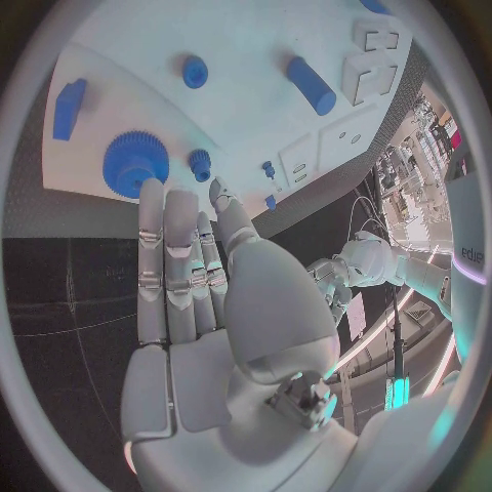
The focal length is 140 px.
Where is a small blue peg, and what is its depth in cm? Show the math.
Pixel: (200, 163)
Edge pixels: (199, 149), (199, 181)
Span in pixels = 181 − 149 = 32 px
Actual span ≈ 2.7 cm
Depth = focal length × actual span / span in pixels = 140 × 2.7 / 32 = 11.8 cm
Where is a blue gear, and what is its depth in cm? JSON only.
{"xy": [135, 163], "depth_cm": 8.0}
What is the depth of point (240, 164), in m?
0.167
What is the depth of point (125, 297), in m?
0.498
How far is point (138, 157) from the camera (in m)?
0.080
